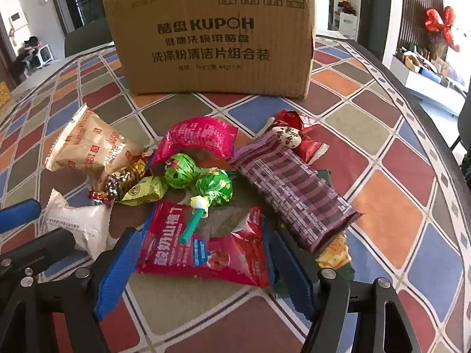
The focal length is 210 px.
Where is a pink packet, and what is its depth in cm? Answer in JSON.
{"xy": [199, 138], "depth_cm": 15.1}
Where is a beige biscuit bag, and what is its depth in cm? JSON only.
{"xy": [89, 144], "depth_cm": 15.0}
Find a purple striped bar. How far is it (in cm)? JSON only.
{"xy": [292, 193], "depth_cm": 12.3}
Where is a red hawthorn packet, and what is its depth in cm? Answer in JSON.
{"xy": [206, 248], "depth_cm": 11.2}
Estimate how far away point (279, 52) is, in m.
0.179
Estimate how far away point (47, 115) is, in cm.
31.1
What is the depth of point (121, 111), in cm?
25.5
